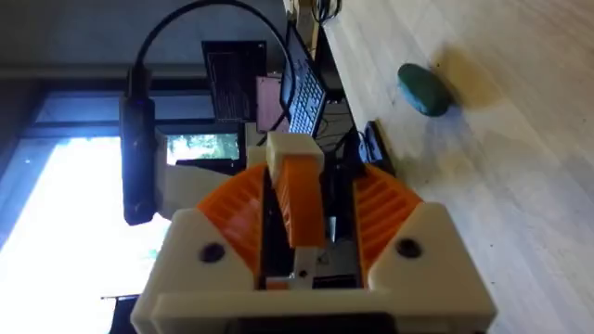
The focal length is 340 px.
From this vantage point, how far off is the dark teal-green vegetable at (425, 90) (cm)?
Approximately 32.2 centimetres

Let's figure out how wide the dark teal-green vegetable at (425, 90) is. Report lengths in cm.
Approximately 3.6 centimetres

